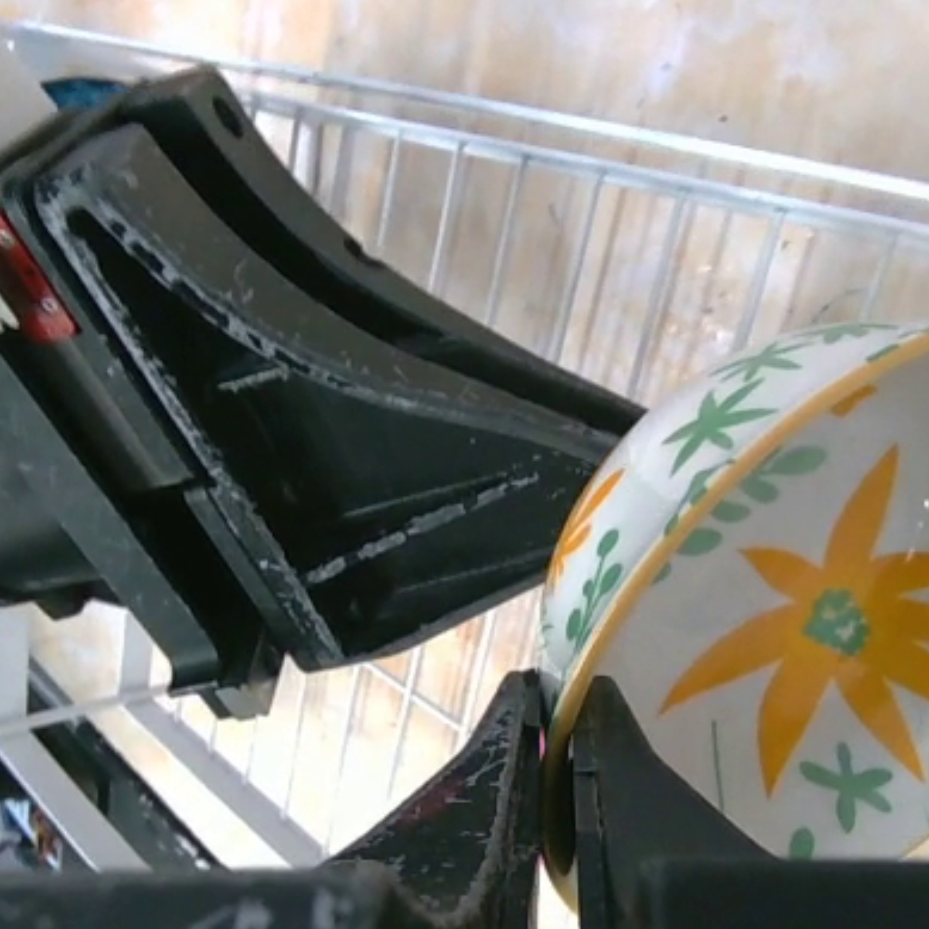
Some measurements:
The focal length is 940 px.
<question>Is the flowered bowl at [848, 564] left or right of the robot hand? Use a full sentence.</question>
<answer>To grasp the flowered bowl at [848, 564], the jaws have to slide right.</answer>
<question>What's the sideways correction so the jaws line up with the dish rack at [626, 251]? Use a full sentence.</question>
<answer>I need to move sideways to line up with the dish rack at [626, 251], and the move is 0.6 in to the right.</answer>
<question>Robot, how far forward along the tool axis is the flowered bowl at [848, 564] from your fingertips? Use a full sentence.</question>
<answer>Along the gripper's pointing direction, the flowered bowl at [848, 564] lies ahead of the fingertips by 1.3 in.</answer>
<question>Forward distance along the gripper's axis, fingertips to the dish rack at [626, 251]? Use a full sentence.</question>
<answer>The approach depth from the fingertips to the dish rack at [626, 251] is about 6.9 in.</answer>
